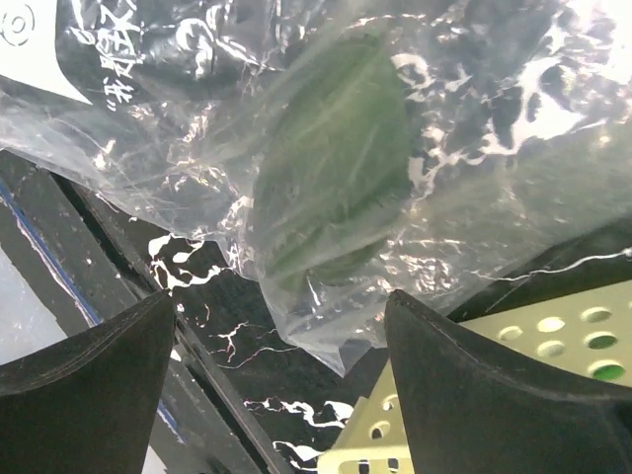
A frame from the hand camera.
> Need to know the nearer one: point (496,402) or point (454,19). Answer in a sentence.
It looks like point (496,402) is nearer.
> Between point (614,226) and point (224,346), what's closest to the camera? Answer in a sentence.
Point (614,226) is closest.
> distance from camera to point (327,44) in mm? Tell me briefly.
Depth: 164 millimetres.
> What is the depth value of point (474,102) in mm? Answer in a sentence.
It's about 166 millimetres away.
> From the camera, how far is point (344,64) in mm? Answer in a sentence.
That's 168 millimetres.
